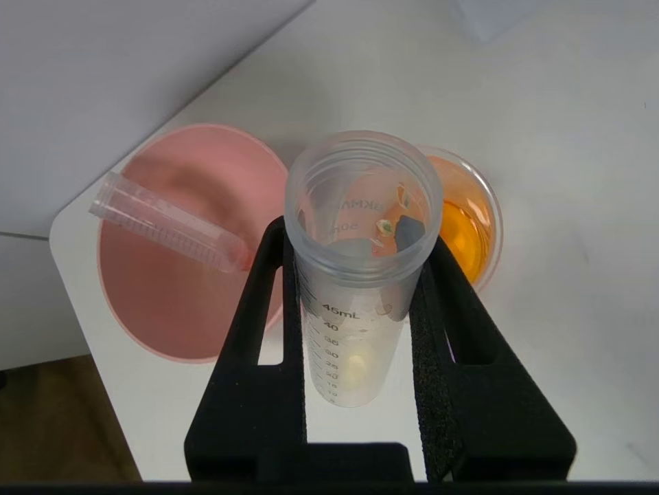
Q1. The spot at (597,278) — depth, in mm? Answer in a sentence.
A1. In this image, the depth of the spot at (597,278) is roughly 275mm.

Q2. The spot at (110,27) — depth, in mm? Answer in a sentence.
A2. In this image, the depth of the spot at (110,27) is roughly 270mm.

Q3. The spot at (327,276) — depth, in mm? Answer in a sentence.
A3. In this image, the depth of the spot at (327,276) is roughly 101mm.

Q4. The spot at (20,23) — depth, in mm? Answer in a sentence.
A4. In this image, the depth of the spot at (20,23) is roughly 238mm.

